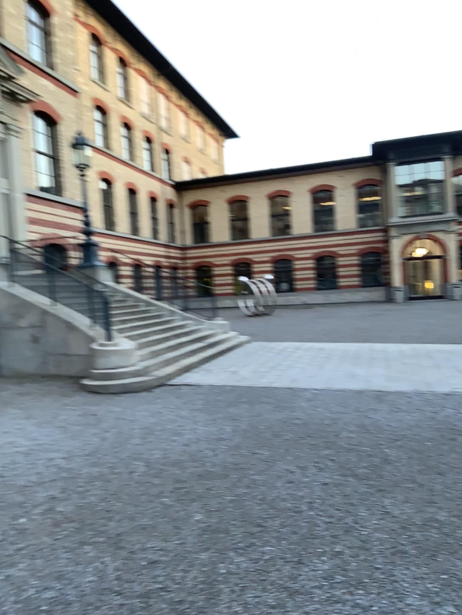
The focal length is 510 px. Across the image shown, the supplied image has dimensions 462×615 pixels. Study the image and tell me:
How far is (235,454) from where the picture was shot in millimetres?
4816

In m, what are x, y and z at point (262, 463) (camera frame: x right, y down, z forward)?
(0.29, 1.44, 4.55)

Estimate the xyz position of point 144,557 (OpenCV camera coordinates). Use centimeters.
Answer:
(-50, 151, 303)

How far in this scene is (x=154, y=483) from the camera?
4.16 m

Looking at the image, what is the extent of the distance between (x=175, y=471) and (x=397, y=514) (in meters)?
1.86

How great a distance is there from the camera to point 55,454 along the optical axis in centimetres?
494

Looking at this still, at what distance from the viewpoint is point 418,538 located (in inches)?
124

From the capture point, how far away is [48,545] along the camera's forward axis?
318cm

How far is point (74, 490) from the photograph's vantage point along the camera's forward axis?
4.07m

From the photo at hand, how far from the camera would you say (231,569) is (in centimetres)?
288

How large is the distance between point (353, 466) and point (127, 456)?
2.07 m

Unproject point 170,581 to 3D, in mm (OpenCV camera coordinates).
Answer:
(-321, 1523, 2785)

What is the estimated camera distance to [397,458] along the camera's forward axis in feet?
14.9

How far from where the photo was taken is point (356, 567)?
9.30ft
